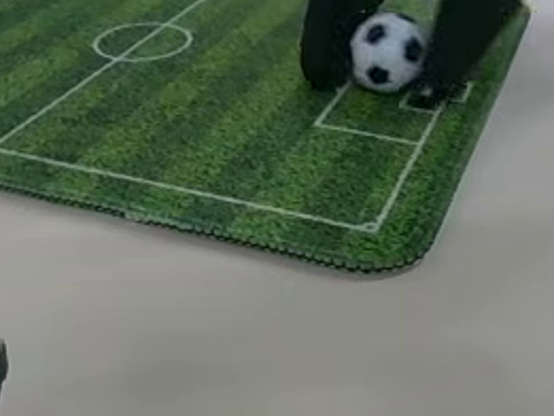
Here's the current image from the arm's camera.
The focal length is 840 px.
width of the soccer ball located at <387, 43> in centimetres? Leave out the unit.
2.1

